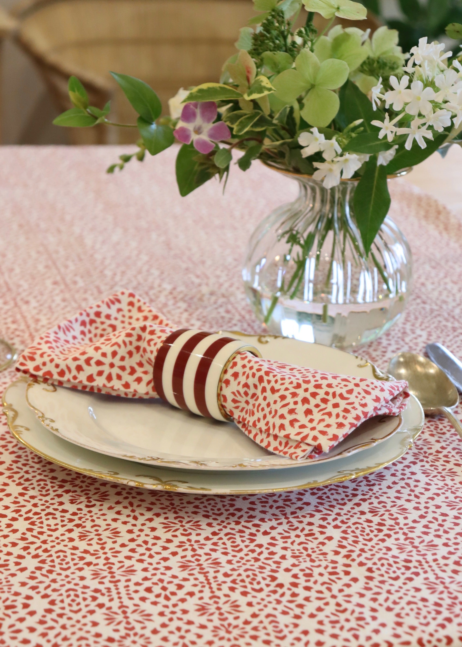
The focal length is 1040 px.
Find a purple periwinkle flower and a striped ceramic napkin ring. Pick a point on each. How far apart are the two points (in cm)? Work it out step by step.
Purple periwinkle flower: at (200, 126), depth ≈ 72.8 cm
Striped ceramic napkin ring: at (195, 369), depth ≈ 67.3 cm
Gap in the image plane ≈ 16.7 cm
Depth gap = 72.8 − 67.3 = 5.5 cm
Total distance = √(gap in the image plane² + depth gap²) = √(16.7² + 5.5²) = 17.6 cm
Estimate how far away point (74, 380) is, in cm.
69.5
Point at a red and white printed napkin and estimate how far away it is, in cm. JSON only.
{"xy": [246, 380], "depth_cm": 66.0}
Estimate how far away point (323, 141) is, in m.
0.697
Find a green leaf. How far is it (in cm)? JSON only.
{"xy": [371, 202], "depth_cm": 72.0}
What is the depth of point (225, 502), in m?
0.636
